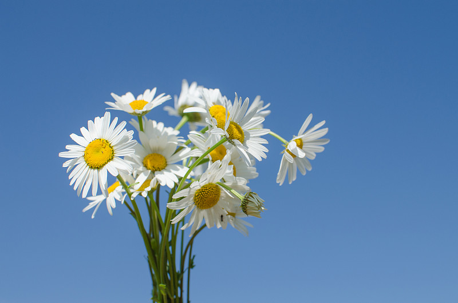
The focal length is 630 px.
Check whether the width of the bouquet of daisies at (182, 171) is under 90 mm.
No
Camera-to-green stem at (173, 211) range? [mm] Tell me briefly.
409 mm from the camera.
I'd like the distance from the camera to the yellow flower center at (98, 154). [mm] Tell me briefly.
Close to 384 mm.
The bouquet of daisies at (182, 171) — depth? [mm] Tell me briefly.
Estimated at 411 mm.
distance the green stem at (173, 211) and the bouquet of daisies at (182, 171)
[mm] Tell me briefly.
Looks like 27 mm.
